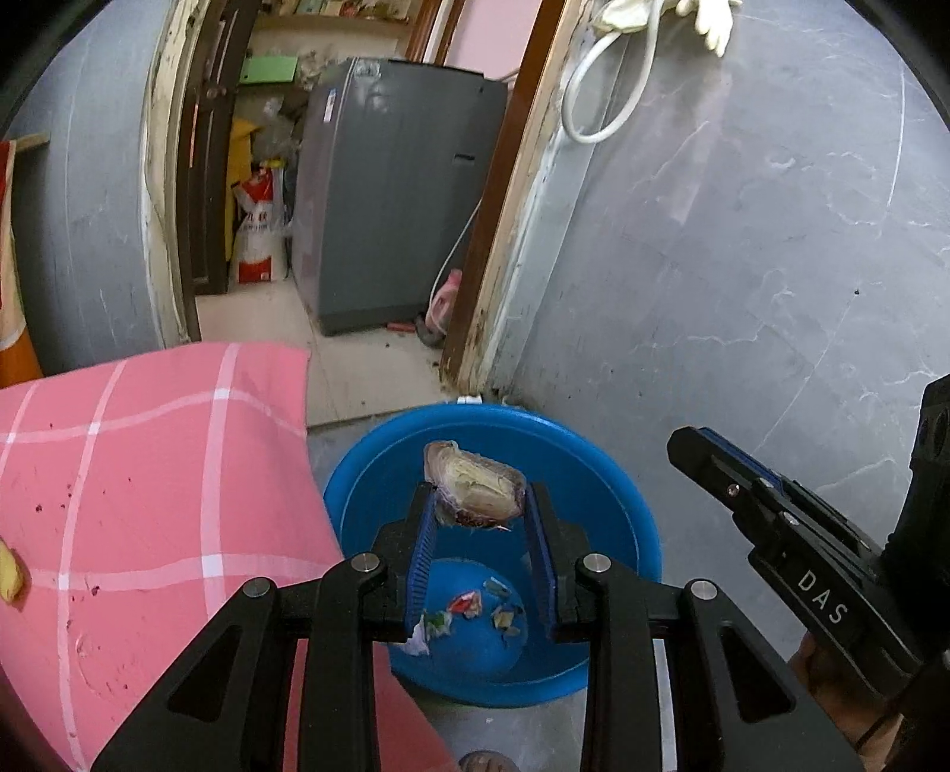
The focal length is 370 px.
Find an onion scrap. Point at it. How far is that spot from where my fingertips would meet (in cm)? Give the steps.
Where the fingertips would meet: at (476, 495), depth: about 13.1 cm
Onion scrap: at (472, 493), depth: about 11.1 cm
Forward = object depth - fingertip depth = 11.1 - 13.1 = -2.0 cm
Right of the fingertips: about -0.1 cm
Down from the fingertips: about -0.6 cm
Straight-line distance = sqrt(forward^2 + right^2 + down^2) = sqrt((-2.0)^2 + (-0.1)^2 + (-0.6)^2) = 2.1 cm
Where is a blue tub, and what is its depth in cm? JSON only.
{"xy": [612, 475], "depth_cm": 32.1}
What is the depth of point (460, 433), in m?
0.358
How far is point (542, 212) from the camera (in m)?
0.720
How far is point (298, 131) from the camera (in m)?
0.972
